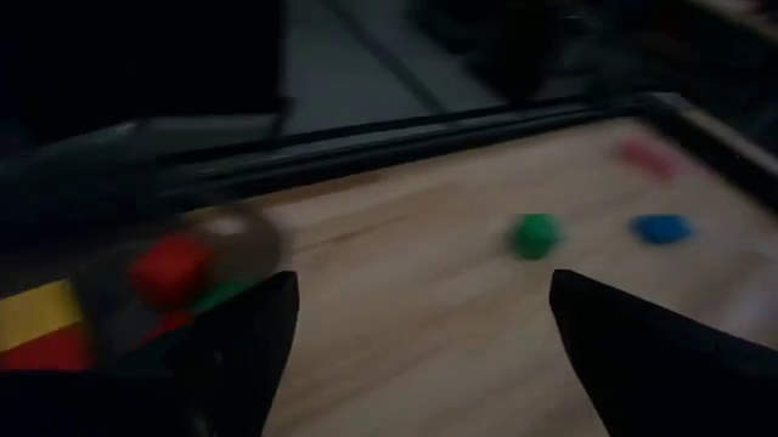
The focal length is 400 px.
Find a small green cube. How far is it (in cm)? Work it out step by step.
Position in the image: (536, 236)
Edges: (535, 214), (535, 259)
Apparent span = 259 − 214 = 45 px
Actual span ≈ 4.0 cm
Depth = focal length × actual span ÷ apparent span = 400 × 4.0 ÷ 45 = 35.6 cm
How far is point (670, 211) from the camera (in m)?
0.465
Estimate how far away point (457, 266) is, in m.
0.329
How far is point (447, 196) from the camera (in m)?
0.387
